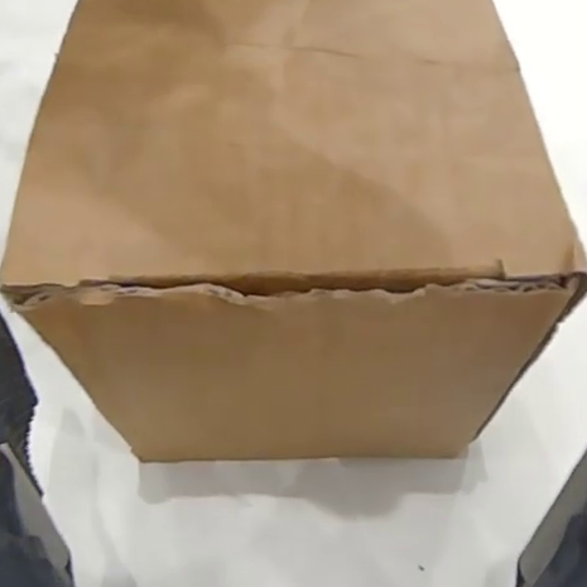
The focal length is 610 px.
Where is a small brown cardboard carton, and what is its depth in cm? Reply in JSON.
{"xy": [290, 229], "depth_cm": 8.4}
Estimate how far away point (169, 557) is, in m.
0.138
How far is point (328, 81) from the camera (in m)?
0.099
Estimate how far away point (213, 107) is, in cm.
9.6
